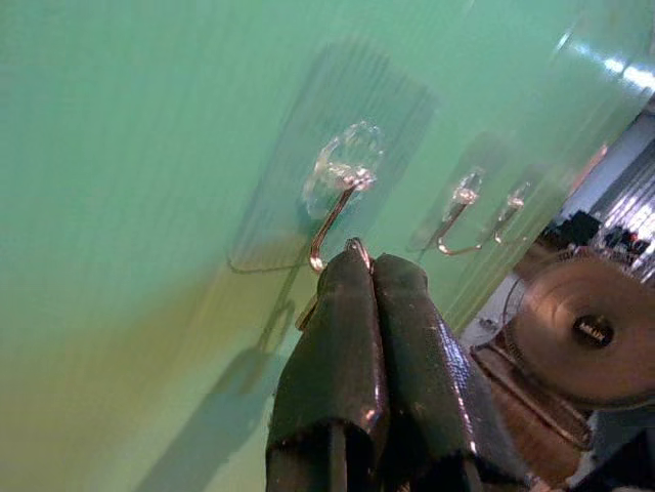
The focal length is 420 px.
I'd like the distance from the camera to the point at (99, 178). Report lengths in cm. 6.8 cm
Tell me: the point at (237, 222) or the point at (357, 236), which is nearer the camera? The point at (237, 222)
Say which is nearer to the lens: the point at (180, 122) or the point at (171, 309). The point at (180, 122)
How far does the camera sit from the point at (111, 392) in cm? 9.6 cm
